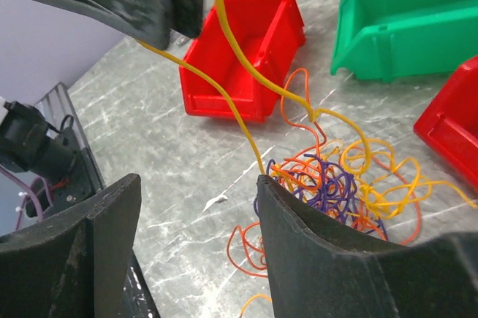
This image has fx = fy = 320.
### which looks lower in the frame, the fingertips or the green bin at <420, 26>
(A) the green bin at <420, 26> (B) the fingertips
(B)

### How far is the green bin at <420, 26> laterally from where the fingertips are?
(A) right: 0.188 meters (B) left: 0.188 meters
(A)

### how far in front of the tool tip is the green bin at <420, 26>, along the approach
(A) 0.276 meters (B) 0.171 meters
(B)

